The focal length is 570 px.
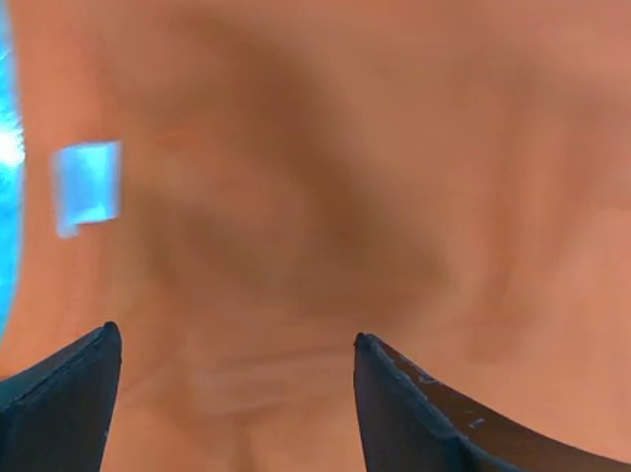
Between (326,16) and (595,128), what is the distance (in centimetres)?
10.5

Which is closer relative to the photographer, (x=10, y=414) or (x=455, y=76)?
(x=10, y=414)

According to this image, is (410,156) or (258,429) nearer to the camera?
(410,156)

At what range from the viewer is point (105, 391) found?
0.130m

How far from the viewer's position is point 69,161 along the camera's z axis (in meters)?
0.181

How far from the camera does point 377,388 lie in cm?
12.1

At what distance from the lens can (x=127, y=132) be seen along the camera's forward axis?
181mm

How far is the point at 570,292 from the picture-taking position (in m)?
0.235

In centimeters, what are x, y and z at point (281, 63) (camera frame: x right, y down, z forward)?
(-1.1, -5.4, 18.3)

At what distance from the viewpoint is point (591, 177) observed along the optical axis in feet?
0.720

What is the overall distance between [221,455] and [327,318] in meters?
0.076

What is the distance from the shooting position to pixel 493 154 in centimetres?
20.9

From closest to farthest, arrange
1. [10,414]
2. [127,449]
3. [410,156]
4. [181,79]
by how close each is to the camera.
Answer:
[10,414], [181,79], [410,156], [127,449]

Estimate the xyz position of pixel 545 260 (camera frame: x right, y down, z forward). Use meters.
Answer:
(0.088, 0.010, 0.228)

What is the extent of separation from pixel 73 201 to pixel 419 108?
0.392 ft

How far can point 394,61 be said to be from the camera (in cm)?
18.8

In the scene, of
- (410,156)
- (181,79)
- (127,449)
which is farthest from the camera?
(127,449)

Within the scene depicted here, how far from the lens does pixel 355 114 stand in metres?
0.193

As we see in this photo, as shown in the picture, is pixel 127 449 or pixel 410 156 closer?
pixel 410 156

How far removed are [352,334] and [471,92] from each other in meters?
0.098

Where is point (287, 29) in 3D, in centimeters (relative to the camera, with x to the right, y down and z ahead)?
(-0.9, -6.3, 18.0)

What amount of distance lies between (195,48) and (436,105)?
0.081m

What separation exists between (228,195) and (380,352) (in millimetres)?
91
